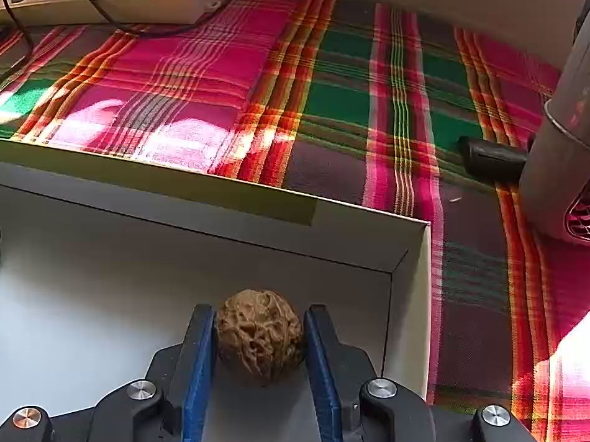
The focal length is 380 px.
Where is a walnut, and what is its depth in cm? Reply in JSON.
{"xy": [260, 341], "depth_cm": 10.3}
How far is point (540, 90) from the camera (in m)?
0.243
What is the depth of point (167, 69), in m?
0.222
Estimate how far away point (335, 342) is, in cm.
9.8
